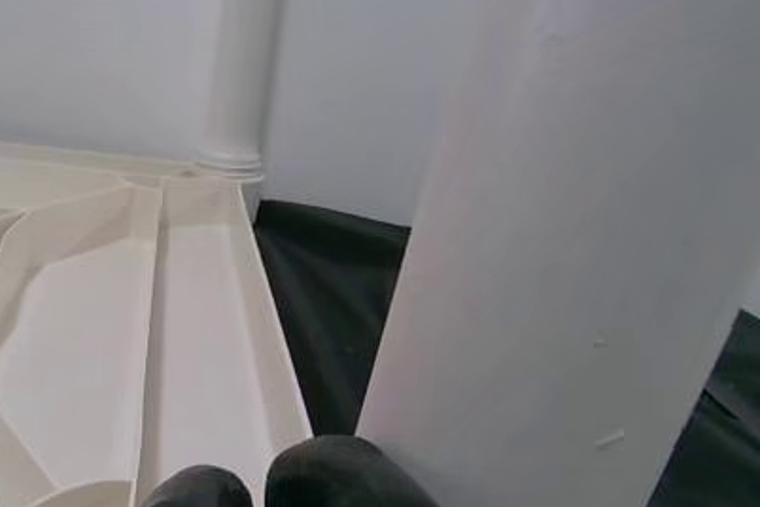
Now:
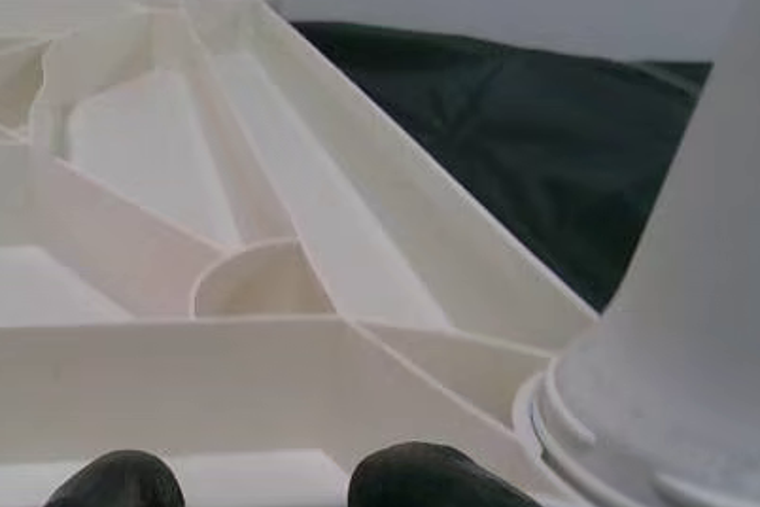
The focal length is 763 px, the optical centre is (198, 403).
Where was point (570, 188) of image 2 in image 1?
hidden
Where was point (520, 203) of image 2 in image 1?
hidden
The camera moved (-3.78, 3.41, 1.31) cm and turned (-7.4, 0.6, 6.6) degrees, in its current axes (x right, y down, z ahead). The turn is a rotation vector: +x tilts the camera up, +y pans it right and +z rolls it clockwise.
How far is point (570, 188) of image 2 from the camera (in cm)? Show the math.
Same point in image 1: hidden, so can't triangulate
Depth by eye ~ 31.3 cm
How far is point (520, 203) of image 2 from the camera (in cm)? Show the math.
Same point in image 1: hidden, so can't triangulate
Depth by eye ~ 29.3 cm
